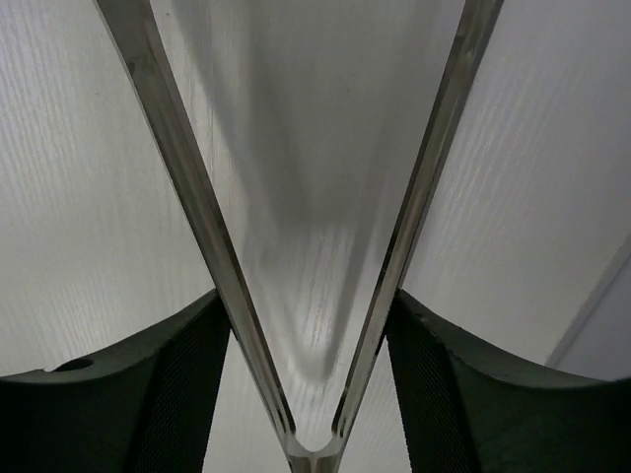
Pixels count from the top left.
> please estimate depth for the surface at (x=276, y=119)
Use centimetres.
12.9 centimetres
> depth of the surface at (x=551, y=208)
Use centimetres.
14.6 centimetres
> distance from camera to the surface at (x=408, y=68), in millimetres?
120 millimetres
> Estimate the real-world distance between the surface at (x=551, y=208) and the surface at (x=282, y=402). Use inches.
5.9 inches
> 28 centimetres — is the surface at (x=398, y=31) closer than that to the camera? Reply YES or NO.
YES
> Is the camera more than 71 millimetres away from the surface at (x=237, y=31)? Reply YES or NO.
YES
